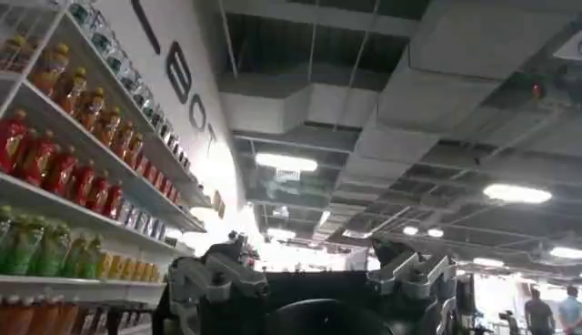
From where the picture was taken, point 329,252 is about 3.3m away.
